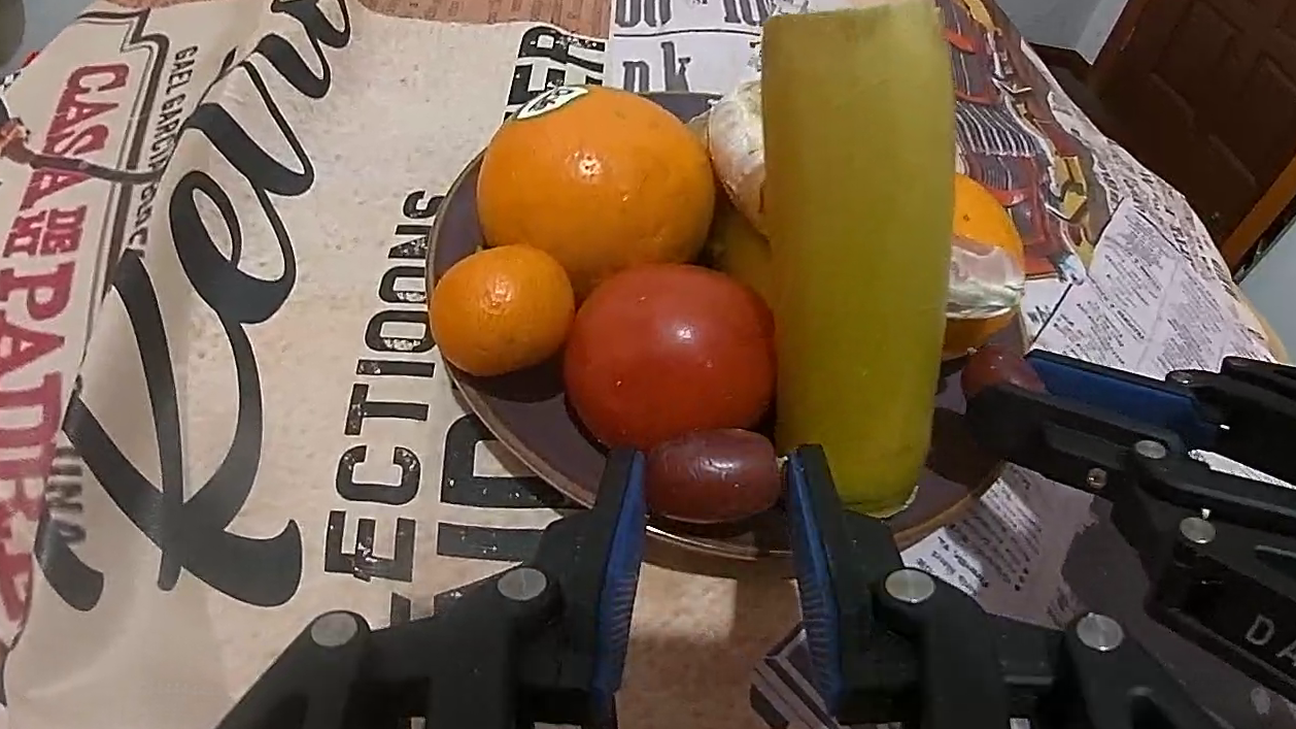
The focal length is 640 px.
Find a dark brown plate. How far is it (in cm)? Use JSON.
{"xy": [542, 425], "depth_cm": 13.9}
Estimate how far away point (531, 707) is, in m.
0.064
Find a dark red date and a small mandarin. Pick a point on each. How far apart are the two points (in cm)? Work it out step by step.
Dark red date: pixel (713, 472), depth ≈ 11.9 cm
Small mandarin: pixel (502, 310), depth ≈ 13.0 cm
Gap across the image ≈ 5.5 cm
Depth gap = 13.0 - 11.9 = 1.1 cm
Total distance = √(gap across the image² + depth gap²) = √(5.5² + 1.1²) = 5.6 cm
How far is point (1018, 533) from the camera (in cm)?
16.8
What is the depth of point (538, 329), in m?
0.133
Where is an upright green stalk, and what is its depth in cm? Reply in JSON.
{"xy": [860, 279], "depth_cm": 11.2}
